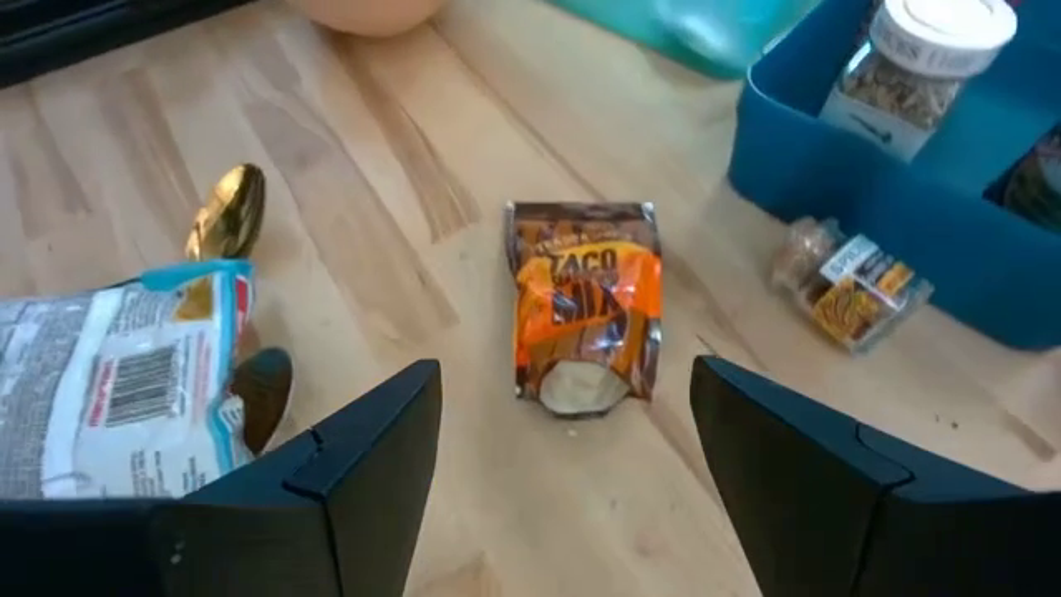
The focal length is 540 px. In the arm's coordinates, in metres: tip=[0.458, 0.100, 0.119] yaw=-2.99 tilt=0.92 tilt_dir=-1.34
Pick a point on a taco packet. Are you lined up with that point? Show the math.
Taco packet: at (582, 302)
Where the gripper would land, going straight down: (587, 506)
Gap right in the image ≈ 0.002 m
Gap up in the image ≈ 0.082 m
Image right, in the arm's axes = (cos(yaw), sin(yaw)) = (cos(-2.99), sin(-2.99)) = (-0.989, -0.151)
Image up, in the arm's axes = (-sin(yaw), cos(yaw)) = (0.151, -0.989)
Move = gap right · image right + gap up · image up = 0.002 · (-0.989, -0.151) + 0.082 · (0.151, -0.989) = (0.010, -0.081) m
Goal = tip + move = (0.458, 0.100) + (0.010, -0.081) = (0.468, 0.019) m
Distance to move = √(0.010² + (-0.081)²) = 0.082 m
Lined up (within 0.02 m)? 0.082 ≥ 0.02, so no
